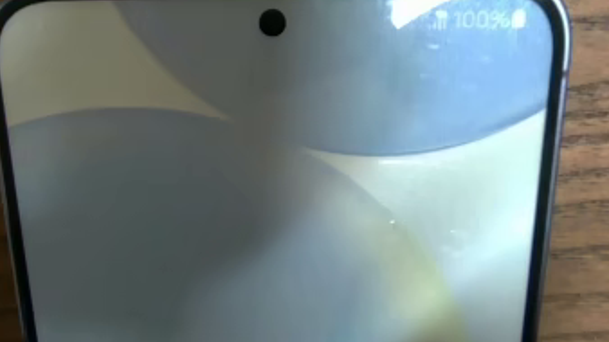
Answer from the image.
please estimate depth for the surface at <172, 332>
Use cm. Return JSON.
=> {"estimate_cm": 8.4}
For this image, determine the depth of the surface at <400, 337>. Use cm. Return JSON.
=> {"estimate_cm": 8.6}
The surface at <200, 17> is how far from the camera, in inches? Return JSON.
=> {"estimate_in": 2.9}
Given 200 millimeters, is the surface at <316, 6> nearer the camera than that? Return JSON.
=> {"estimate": true}
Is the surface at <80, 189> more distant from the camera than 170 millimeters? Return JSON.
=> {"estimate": false}
